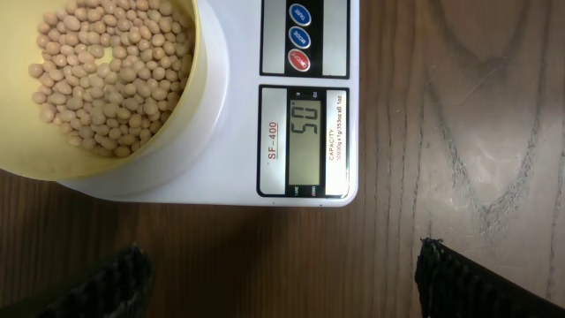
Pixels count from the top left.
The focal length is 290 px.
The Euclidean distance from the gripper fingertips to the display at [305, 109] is 4.1 inches.
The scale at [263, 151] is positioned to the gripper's left.
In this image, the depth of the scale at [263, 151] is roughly 6.9 inches.
